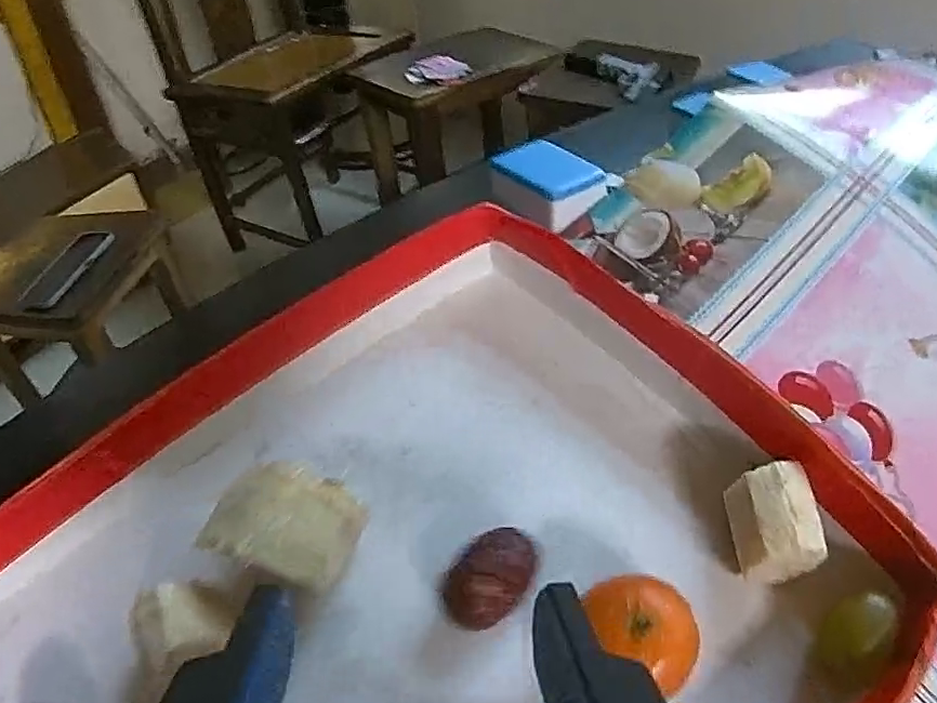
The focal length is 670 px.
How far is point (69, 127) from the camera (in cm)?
154.5
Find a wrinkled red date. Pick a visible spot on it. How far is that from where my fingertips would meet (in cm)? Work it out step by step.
Where the fingertips would meet: pixel (414, 621), depth ≈ 12.9 cm
Wrinkled red date: pixel (491, 575), depth ≈ 16.7 cm
Forward = object depth - fingertip depth = 16.7 - 12.9 = 3.8 cm
Right of the fingertips ≈ 2.0 cm
Down from the fingertips ≈ -0.1 cm
Straight-line distance = sqrt(forward^2 + right^2 + down^2) = sqrt(3.8^2 + 2.0^2 + (-0.1)^2) = 4.3 cm
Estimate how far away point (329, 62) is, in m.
1.23
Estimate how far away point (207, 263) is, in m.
1.60
